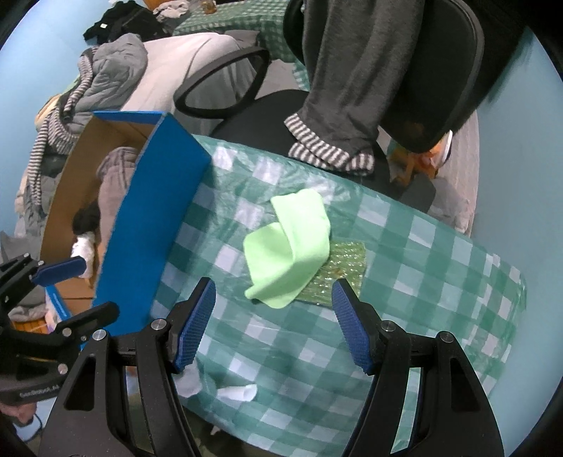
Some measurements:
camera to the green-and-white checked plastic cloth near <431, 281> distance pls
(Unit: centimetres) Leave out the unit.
20.4
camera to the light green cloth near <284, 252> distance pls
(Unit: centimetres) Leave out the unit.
22.7
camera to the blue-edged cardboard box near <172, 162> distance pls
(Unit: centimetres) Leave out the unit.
22.0
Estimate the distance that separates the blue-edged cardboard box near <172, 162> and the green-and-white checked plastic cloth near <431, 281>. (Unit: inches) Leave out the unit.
13.1
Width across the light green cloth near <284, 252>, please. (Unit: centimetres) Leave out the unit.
7.9
